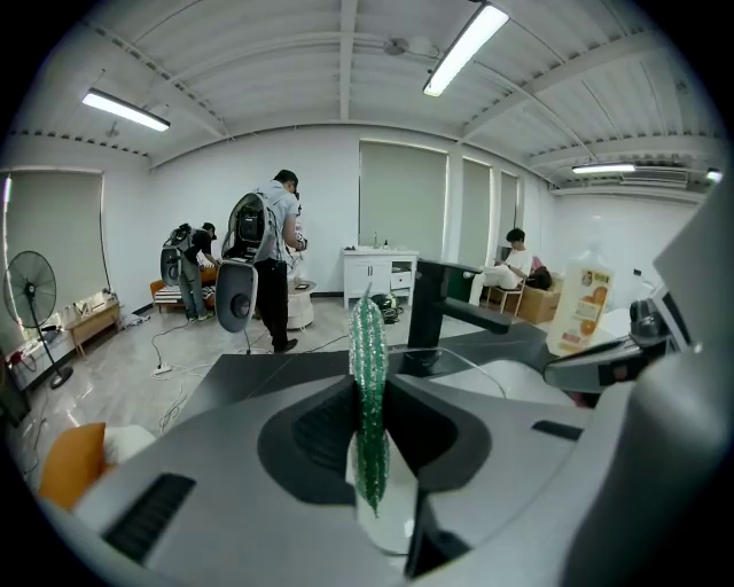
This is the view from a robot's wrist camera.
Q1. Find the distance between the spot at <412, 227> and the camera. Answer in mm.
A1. 2594 millimeters

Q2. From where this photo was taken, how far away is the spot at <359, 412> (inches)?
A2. 3.7 inches

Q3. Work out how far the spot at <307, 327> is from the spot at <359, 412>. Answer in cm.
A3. 184.4 centimeters

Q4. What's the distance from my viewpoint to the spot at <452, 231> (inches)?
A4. 102.5 inches

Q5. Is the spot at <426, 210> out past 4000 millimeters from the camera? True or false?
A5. false

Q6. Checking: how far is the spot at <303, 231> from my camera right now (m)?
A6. 2.262 meters

